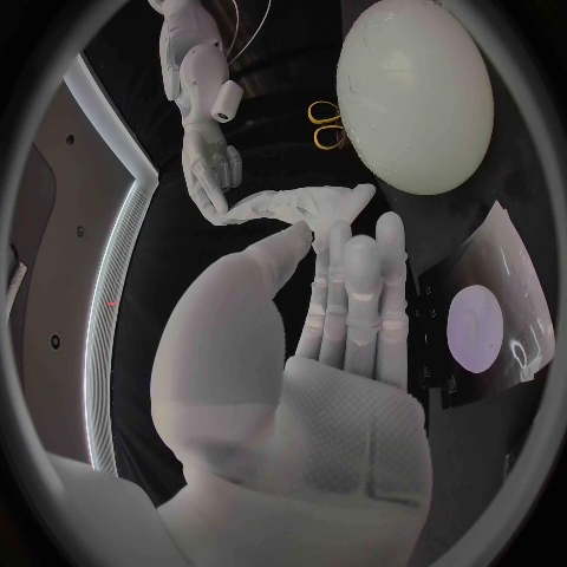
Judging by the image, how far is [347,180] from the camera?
0.685 metres

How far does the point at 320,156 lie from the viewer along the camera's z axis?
0.764 metres

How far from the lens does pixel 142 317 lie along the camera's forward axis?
28.70 inches

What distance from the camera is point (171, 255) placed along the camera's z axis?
0.793 m

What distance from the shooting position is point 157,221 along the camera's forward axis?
3.031 ft

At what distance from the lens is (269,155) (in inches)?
32.78

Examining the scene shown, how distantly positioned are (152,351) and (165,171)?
1.240m

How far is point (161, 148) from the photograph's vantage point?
35.90 inches

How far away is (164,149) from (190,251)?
0.911 meters

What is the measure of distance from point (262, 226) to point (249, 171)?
33.7 centimetres

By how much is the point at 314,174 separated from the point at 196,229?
0.676 meters

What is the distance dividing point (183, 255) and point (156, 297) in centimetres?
25.4

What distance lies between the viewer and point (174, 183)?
3.275 feet

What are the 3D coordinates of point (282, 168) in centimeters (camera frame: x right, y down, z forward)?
(-1.2, -50.7, 78.7)

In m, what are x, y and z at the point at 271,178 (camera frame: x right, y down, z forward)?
(-0.074, -0.450, 0.782)

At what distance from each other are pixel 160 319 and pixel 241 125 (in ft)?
3.536

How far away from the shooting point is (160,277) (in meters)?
0.773

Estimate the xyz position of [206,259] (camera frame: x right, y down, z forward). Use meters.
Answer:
(-0.387, -0.102, 0.733)
